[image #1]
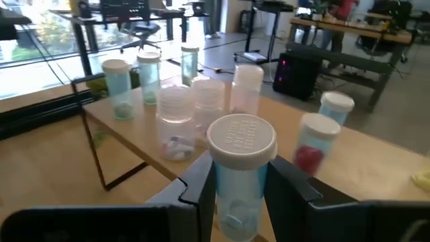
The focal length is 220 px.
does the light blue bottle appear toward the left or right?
right
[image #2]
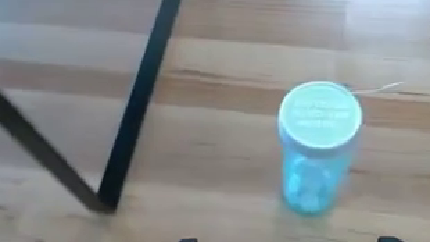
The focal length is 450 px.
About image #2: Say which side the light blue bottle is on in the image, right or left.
right
